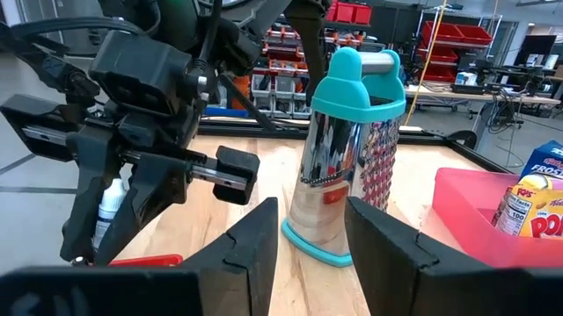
<question>How far in the gripper's pointing direction does the bottle at 114,193 lie beyond the fingertips (cm)?</question>
<answer>7.8 cm</answer>
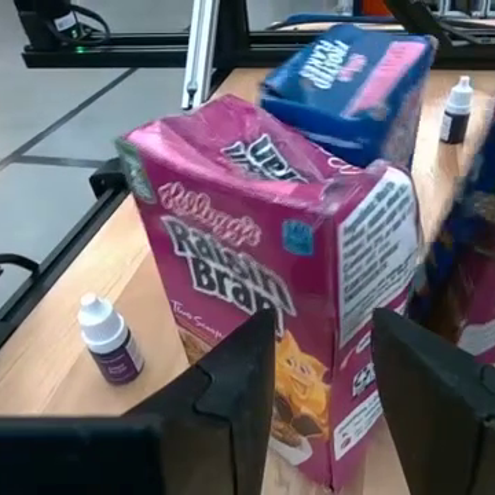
<question>How far in the gripper's pointing direction does the blue box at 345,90 lie beyond the fingertips (cm)?</question>
<answer>5.0 cm</answer>
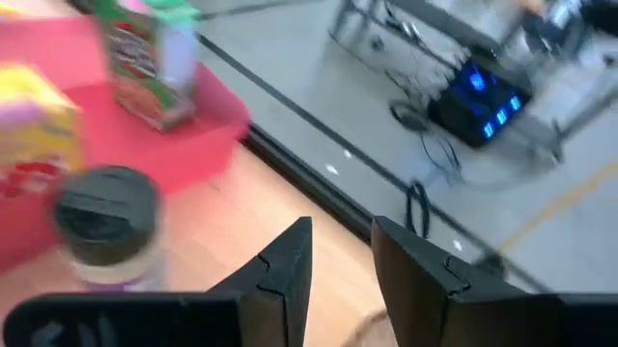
<question>How far in the gripper's pointing direction does the black lid lie beyond the fingertips (cm)?</question>
<answer>2.9 cm</answer>
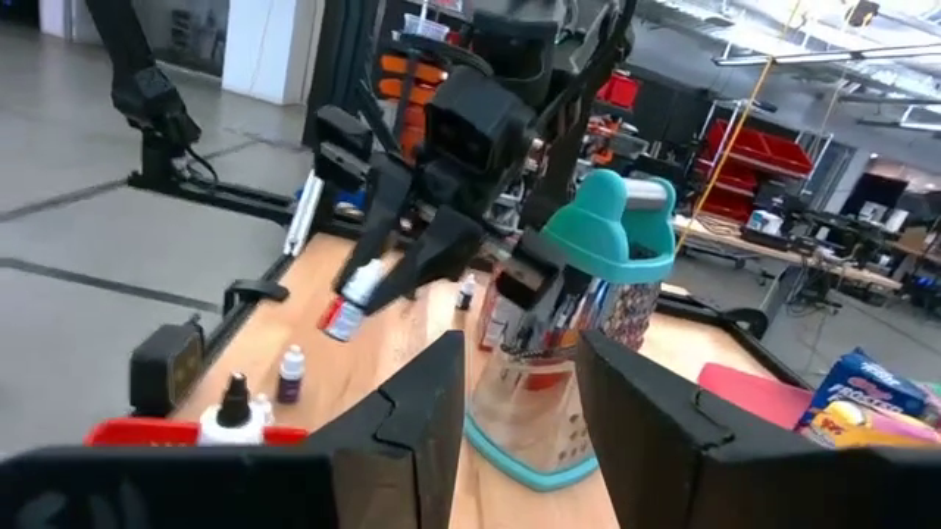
<question>How far in the gripper's pointing direction does the bottle at 291,362 lie beyond the fingertips (cm)?</question>
<answer>22.9 cm</answer>
